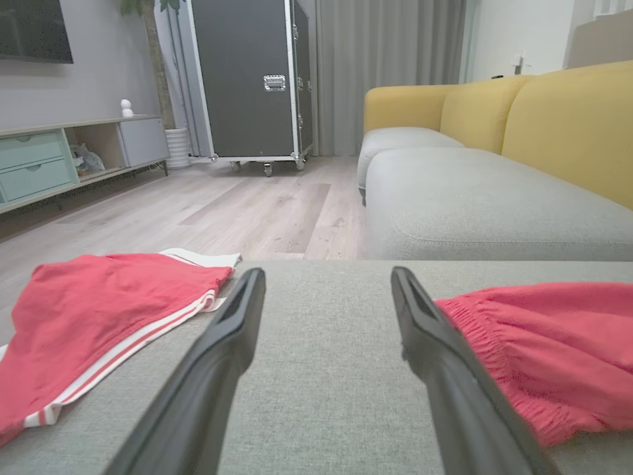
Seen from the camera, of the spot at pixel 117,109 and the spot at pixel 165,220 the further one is the spot at pixel 117,109.
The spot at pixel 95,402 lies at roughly 0.23 m from the camera.
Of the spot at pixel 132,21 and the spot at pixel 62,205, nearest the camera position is the spot at pixel 62,205.
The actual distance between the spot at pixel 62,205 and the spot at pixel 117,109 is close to 1.08 m.
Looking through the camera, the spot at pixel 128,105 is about 2.66 m away.
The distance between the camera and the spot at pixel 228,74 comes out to 2.45 m.
